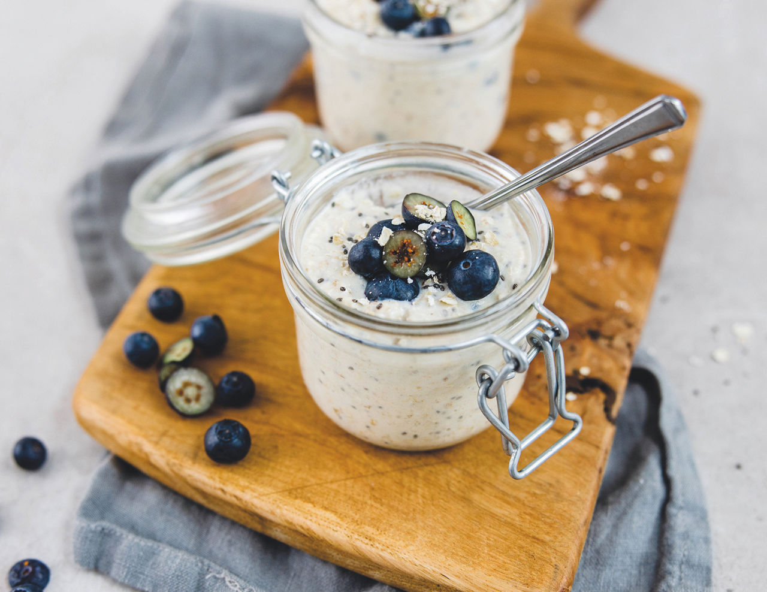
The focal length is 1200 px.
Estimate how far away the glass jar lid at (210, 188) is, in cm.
43.6
